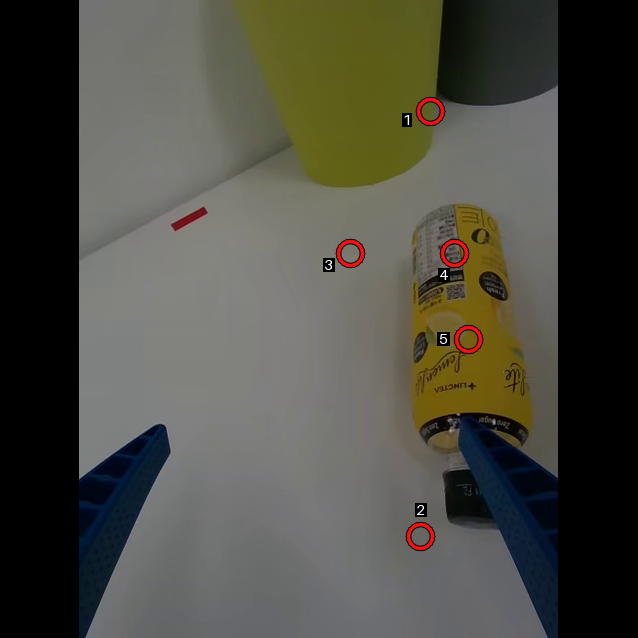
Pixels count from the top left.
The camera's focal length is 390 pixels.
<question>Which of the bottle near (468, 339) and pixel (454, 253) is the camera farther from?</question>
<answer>Pixel (454, 253)</answer>
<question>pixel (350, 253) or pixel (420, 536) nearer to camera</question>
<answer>Pixel (420, 536)</answer>
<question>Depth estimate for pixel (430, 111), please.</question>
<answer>40.4 centimeters</answer>
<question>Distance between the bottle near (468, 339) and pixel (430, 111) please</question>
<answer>29.8 centimeters</answer>
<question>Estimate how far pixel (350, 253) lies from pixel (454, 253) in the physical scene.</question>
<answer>12.8 centimeters</answer>
